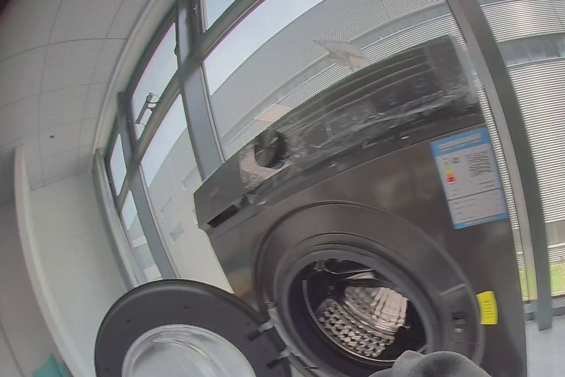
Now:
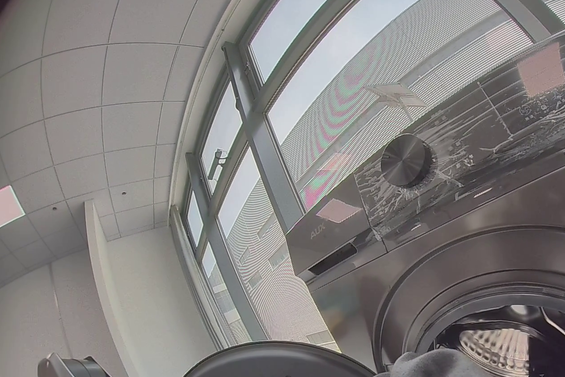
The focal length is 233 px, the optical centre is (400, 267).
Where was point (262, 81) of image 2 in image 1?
[205, 27]
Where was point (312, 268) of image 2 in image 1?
[209, 222]
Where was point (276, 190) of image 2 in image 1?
[199, 141]
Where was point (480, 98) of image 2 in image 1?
[320, 106]
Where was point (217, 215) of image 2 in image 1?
[141, 162]
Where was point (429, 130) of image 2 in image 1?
[285, 126]
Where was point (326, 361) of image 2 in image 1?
[215, 295]
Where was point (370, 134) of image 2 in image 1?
[296, 97]
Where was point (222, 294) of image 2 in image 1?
[141, 248]
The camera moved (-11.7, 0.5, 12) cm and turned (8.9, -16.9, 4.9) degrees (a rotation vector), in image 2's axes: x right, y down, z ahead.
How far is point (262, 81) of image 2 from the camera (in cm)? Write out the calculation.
In image 1: (205, 27)
Lens distortion: too large to triangulate
Estimated depth: about 122.8 cm
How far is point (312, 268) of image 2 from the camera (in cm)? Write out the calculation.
In image 1: (209, 222)
Lens distortion: too large to triangulate
Estimated depth: about 38.5 cm
